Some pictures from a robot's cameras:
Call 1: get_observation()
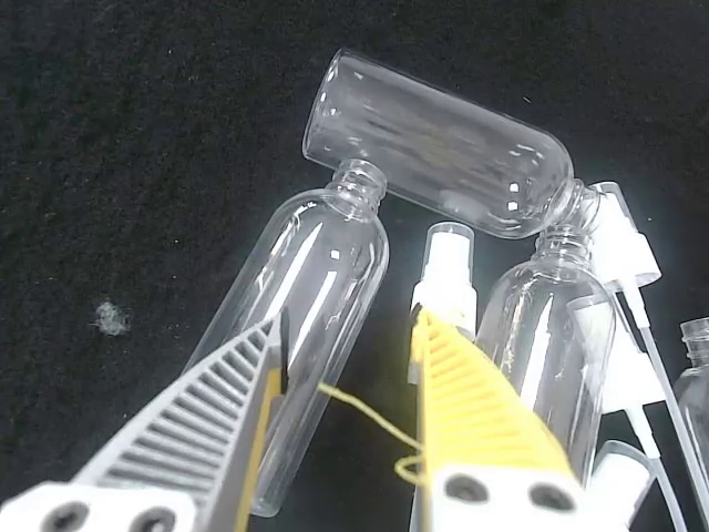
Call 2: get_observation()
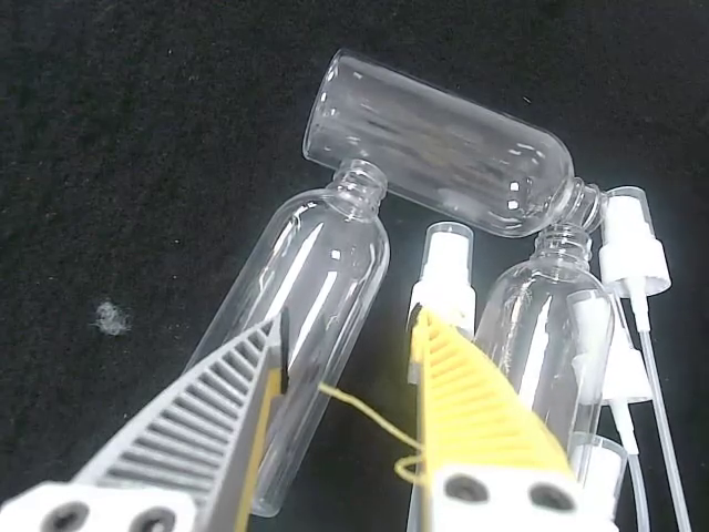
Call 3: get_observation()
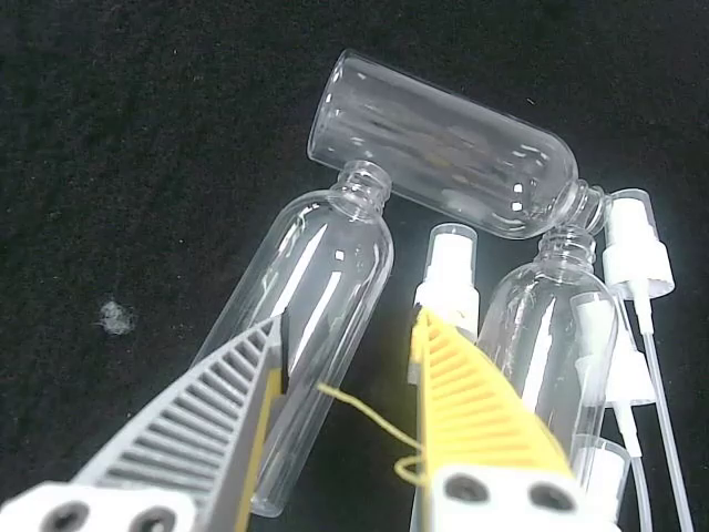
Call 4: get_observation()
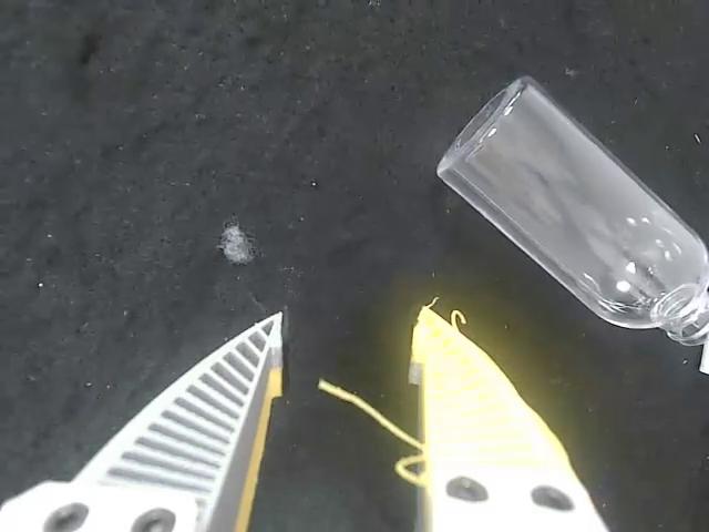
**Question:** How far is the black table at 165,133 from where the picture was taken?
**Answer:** The camera is 16 centimeters from the black table at 165,133.

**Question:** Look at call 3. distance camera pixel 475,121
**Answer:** Its depth is about 17 centimeters.

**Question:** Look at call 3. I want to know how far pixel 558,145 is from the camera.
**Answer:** Depth: 17 centimeters.

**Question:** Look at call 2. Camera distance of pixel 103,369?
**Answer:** Somewhere near 17 centimeters.

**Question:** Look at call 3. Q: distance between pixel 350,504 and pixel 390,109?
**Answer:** Straight line: 13 centimeters.

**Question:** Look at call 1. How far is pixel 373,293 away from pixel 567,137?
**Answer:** 13 centimeters

